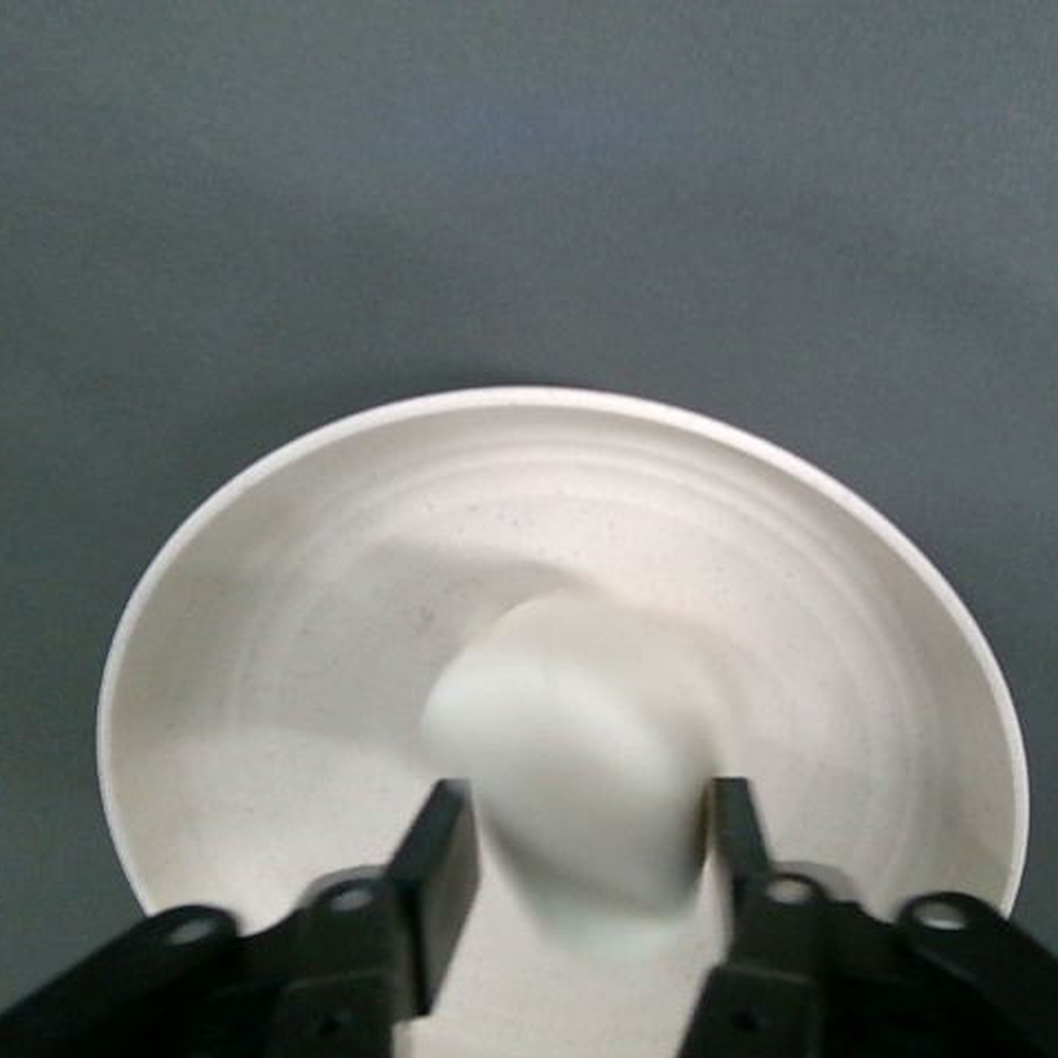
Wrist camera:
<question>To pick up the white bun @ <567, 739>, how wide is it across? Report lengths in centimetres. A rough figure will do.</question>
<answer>roughly 6 cm</answer>
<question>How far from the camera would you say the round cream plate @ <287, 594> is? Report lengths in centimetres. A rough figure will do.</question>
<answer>roughly 18 cm</answer>
